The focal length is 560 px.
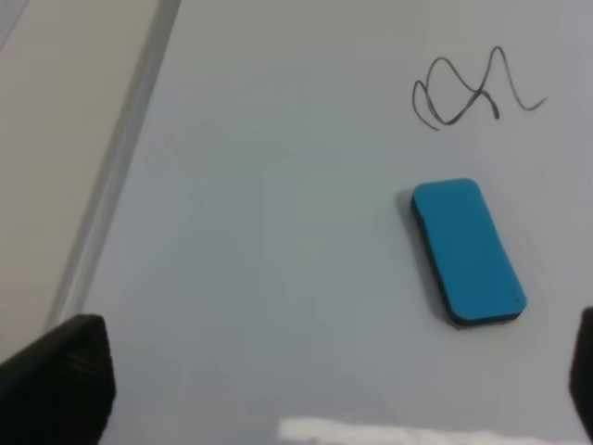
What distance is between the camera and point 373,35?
0.454 m

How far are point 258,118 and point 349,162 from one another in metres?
0.076

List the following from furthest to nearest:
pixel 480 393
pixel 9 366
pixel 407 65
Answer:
pixel 407 65
pixel 480 393
pixel 9 366

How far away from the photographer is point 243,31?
0.455 meters

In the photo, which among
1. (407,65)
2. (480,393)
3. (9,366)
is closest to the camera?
(9,366)

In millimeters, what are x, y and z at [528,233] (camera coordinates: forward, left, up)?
(364, -146, -5)

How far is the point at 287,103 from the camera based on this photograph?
417 mm

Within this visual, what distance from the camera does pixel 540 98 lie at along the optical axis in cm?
42.1

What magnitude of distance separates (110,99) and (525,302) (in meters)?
0.318

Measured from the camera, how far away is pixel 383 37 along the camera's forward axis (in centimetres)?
45.3

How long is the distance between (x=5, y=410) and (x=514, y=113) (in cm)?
39.9

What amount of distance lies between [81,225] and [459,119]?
272 mm

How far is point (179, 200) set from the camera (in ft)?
1.232

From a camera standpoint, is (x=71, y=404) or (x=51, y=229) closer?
(x=71, y=404)

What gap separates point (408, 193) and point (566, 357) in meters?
0.137

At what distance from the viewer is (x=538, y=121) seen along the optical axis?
41.0 cm

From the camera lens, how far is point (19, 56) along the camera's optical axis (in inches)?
17.44

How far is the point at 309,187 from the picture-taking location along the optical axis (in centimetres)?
38.0

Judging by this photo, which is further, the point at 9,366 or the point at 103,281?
the point at 103,281

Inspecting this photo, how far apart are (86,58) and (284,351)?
0.927 ft

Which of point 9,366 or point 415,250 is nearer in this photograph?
point 9,366

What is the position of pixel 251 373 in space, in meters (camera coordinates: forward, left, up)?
(0.318, 0.028, -0.083)

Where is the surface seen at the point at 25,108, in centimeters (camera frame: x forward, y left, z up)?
(41.5, 20.2, 8.6)
